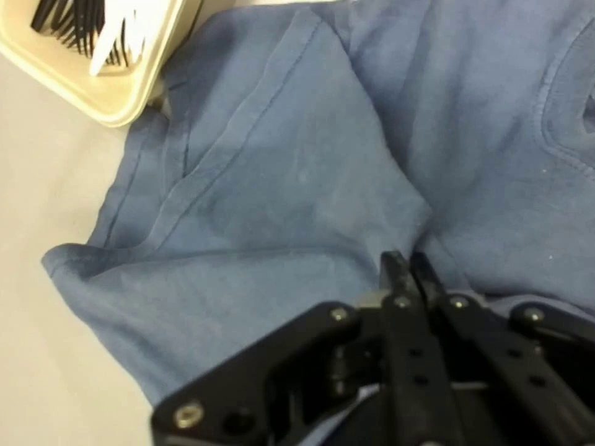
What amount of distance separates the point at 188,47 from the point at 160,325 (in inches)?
7.04

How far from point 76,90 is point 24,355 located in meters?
0.26

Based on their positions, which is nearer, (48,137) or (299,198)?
(299,198)

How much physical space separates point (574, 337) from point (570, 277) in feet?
0.37

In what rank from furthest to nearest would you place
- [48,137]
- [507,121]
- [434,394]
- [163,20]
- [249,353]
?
1. [48,137]
2. [163,20]
3. [507,121]
4. [249,353]
5. [434,394]

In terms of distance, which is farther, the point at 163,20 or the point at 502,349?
the point at 163,20

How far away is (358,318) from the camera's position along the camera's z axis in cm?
12.0

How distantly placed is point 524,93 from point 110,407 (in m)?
0.38

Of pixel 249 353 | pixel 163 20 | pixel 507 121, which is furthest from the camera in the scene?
pixel 163 20

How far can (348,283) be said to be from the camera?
0.26m

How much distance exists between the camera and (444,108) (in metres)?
0.23

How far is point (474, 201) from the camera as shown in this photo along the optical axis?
23.3cm

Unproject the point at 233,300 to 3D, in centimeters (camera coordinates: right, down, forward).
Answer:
(-3.9, 4.8, 28.2)

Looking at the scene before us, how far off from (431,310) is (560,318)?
0.03m

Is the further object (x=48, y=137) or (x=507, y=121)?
(x=48, y=137)

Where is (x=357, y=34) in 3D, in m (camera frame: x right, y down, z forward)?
(0.034, -0.105, 0.254)

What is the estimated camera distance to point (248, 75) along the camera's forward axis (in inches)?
11.23

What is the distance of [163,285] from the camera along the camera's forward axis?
29.1 cm

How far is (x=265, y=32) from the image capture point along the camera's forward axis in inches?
10.96

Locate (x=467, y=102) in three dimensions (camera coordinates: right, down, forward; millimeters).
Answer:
(88, -62, 232)

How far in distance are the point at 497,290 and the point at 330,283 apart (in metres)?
0.09

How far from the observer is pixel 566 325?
0.366 feet

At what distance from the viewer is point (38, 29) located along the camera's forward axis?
1.101 feet
